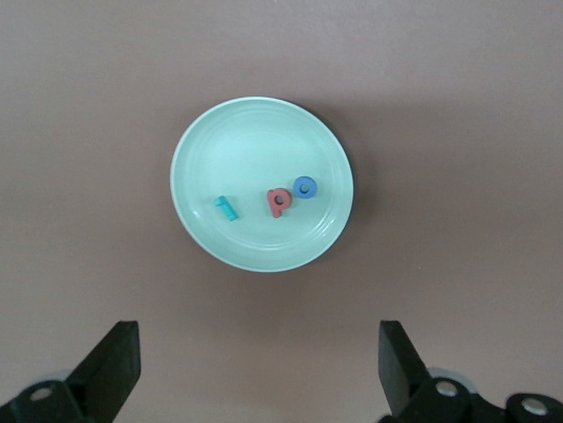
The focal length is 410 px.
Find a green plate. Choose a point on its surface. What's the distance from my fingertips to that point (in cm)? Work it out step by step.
Where the fingertips would meet: pixel (260, 329), depth: about 16.4 cm
Green plate: pixel (248, 147), depth: about 44.6 cm
Forward = object depth - fingertip depth = 44.6 - 16.4 = 28.2 cm
Right of the fingertips: about -3.1 cm
Down from the fingertips: about -9.3 cm
Total distance = sqrt(forward^2 + right^2 + down^2) = sqrt(28.2^2 + (-3.1)^2 + (-9.3)^2) = 29.9 cm
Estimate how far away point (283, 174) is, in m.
0.451
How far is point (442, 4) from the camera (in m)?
0.385
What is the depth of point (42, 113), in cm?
47.0
